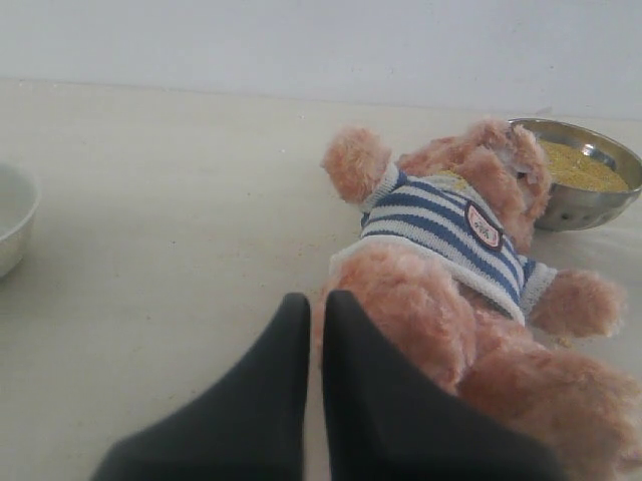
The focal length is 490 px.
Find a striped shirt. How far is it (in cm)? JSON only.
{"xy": [435, 214], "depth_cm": 29.9}
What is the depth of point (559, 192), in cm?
40.3
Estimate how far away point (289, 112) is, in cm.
64.1
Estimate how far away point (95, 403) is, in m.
0.287
